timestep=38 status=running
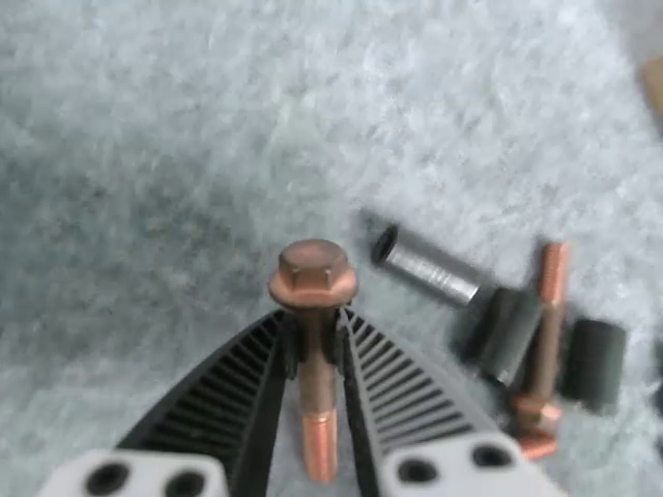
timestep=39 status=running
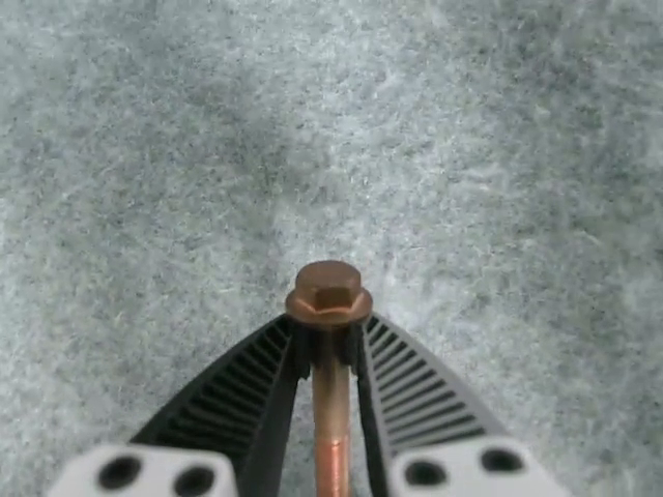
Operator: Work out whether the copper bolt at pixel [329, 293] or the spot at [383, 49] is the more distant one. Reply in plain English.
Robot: The spot at [383, 49].
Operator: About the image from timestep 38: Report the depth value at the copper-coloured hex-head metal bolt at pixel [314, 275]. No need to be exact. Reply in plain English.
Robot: Close to 11 cm.
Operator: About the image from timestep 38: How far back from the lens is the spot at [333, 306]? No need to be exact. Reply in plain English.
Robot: It's roughly 11 cm from the lens.
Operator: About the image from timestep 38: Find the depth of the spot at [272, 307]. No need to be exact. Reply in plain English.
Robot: Its depth is about 15 cm.
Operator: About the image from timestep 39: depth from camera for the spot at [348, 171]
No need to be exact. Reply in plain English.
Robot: I'd estimate 20 cm.
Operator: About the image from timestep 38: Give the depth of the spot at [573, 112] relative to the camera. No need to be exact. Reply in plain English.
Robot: It's about 22 cm away.
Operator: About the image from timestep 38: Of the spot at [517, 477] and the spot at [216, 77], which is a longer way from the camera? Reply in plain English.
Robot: The farther one is the spot at [216, 77].
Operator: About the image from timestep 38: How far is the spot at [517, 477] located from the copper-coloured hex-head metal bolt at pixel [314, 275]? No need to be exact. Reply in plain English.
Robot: Estimated: 6 cm.
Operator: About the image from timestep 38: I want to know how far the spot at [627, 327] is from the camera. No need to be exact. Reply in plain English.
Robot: About 20 cm.
